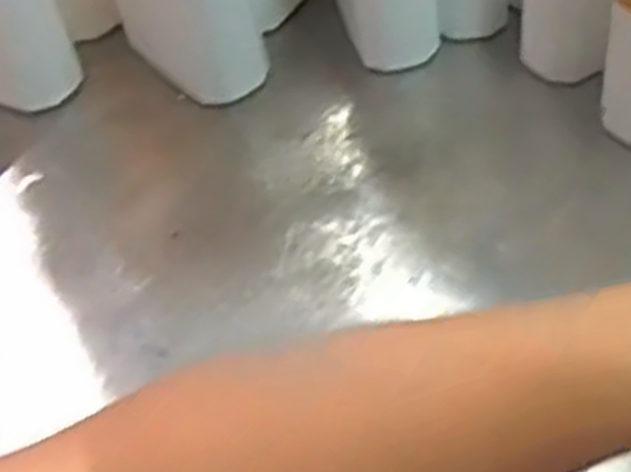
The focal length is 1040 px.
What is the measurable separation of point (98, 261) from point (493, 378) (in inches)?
14.48

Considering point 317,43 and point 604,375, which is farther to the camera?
point 317,43

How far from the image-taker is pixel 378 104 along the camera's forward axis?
26.24 inches

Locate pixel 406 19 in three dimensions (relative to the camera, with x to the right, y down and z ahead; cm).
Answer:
(5.7, -13.5, 64.9)

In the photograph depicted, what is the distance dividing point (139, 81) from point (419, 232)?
0.215 meters

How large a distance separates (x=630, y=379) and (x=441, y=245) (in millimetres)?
316

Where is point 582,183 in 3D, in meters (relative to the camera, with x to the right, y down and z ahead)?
(0.158, -0.032, 0.602)

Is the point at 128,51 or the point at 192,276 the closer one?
the point at 192,276

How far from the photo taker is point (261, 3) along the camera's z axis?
656 millimetres

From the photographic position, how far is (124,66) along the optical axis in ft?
2.269

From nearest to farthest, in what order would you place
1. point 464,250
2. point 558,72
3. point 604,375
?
point 604,375 < point 464,250 < point 558,72

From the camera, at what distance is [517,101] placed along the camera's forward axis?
0.652m

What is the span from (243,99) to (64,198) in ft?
0.415

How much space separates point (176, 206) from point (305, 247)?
0.277 ft

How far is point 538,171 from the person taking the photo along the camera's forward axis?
611mm

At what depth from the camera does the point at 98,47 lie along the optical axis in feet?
2.322

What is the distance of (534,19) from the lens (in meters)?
0.631

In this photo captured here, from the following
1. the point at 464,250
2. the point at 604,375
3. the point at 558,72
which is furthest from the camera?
the point at 558,72

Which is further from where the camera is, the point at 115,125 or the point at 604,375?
the point at 115,125

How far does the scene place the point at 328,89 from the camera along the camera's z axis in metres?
0.676

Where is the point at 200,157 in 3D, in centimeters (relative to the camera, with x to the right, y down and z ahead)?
(-6.8, -4.7, 64.6)

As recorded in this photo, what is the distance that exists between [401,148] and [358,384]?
1.248 feet

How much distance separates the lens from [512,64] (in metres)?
0.672
